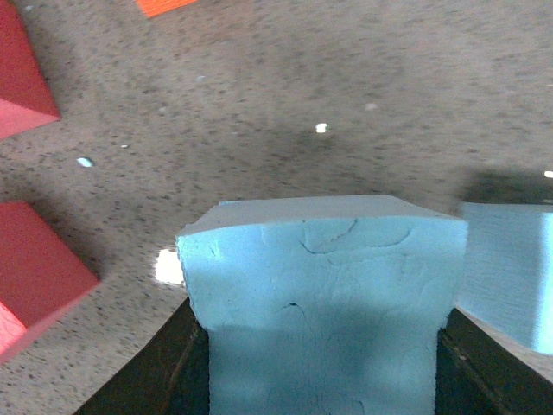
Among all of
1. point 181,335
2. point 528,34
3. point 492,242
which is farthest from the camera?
point 528,34

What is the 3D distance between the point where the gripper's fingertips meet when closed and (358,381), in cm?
3.2

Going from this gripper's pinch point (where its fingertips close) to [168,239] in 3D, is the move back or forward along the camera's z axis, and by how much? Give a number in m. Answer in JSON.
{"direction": "forward", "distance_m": 0.080}

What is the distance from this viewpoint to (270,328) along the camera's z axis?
0.240 ft

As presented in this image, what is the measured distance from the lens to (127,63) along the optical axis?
17.6 cm

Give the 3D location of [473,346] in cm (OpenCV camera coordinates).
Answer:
(4.0, 2.7, 6.9)

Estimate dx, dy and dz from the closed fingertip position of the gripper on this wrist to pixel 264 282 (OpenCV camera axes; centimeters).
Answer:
(-1.1, -0.7, -2.9)

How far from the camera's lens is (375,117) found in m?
0.19

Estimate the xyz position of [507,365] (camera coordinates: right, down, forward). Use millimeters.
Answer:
(44, 29, 65)

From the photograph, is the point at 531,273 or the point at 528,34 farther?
the point at 528,34

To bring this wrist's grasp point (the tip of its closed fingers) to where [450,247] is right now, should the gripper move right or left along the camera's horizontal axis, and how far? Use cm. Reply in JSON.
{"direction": "right", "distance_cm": 2.8}

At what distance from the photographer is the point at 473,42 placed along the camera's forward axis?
0.618 feet

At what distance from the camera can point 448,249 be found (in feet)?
0.24

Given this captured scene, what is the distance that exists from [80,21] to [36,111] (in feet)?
0.18

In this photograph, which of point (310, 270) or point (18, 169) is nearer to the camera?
point (310, 270)

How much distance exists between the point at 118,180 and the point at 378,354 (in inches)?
6.07

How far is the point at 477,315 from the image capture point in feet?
0.57

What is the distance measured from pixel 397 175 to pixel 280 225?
0.14 meters

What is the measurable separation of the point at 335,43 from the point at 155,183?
0.12 meters

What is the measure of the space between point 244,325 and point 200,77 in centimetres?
14.6

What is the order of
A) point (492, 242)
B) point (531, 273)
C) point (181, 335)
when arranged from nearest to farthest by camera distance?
point (181, 335) < point (531, 273) < point (492, 242)

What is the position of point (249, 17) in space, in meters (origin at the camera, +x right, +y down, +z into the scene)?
(-0.014, -0.102, 0.180)

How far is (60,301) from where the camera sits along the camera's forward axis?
0.15 m

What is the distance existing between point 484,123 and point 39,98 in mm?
231

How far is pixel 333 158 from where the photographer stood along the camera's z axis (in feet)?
0.61

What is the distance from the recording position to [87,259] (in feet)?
0.59

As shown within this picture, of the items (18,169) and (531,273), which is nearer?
(531,273)
